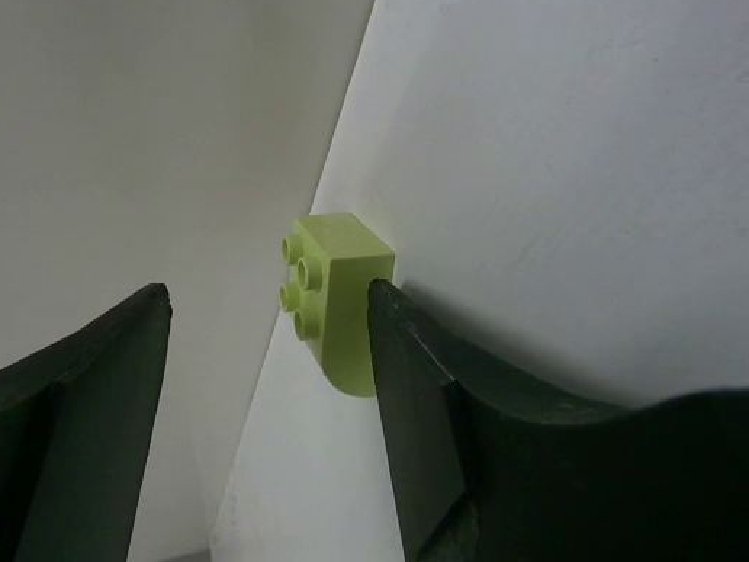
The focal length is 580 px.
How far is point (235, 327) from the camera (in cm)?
27.6
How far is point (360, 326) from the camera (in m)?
0.161
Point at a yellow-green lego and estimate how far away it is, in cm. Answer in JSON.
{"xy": [341, 301], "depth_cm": 15.6}
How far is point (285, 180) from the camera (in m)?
0.206
